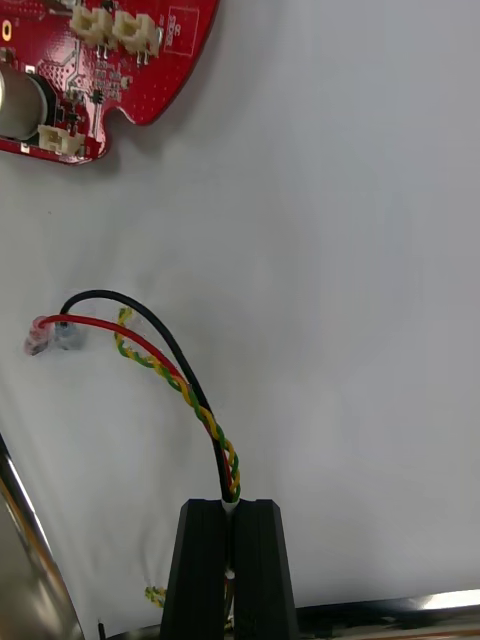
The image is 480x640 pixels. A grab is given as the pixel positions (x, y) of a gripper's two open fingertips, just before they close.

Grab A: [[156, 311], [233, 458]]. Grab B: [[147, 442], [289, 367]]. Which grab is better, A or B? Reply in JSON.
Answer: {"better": "B", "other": "slips"}

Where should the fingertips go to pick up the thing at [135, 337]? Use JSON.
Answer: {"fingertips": [[116, 352], [275, 423]]}

